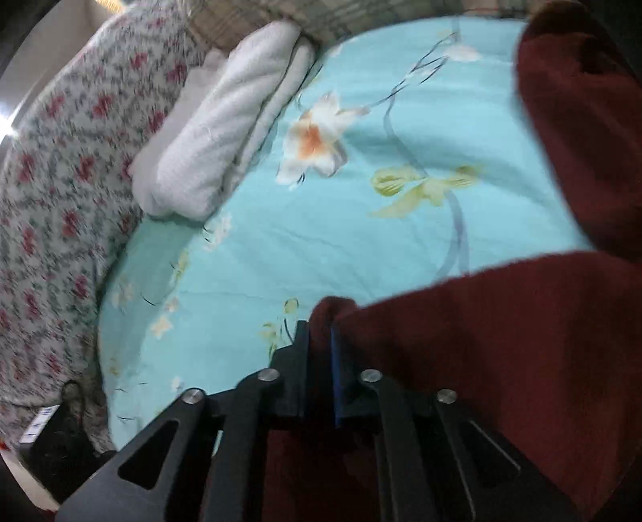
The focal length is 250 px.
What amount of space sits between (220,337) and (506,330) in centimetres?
17.9

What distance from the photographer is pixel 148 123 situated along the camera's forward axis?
1.114ft

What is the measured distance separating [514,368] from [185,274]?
27.4 cm

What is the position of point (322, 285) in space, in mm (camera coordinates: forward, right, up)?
(139, 3, -11)

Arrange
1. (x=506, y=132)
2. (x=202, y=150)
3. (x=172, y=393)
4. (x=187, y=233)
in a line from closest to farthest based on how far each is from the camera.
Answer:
(x=506, y=132) < (x=172, y=393) < (x=202, y=150) < (x=187, y=233)

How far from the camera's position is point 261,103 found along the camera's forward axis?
253 mm

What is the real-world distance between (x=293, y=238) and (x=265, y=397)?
0.117 m

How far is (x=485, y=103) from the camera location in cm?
10.7

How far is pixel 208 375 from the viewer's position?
0.161 m

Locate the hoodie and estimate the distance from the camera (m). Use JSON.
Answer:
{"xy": [502, 341], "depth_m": 0.079}

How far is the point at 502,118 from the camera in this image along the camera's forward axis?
0.098m

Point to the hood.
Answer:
(570, 100)

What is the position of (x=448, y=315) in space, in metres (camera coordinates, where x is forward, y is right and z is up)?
(0.095, 0.057, -0.021)

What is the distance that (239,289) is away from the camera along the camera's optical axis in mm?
179

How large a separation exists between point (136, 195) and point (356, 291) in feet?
1.528

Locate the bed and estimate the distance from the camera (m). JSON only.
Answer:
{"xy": [361, 225], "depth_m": 0.142}

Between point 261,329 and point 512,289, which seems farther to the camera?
point 261,329

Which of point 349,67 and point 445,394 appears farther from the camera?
point 349,67

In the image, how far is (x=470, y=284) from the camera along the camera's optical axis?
0.305 ft

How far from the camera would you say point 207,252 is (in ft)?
0.734
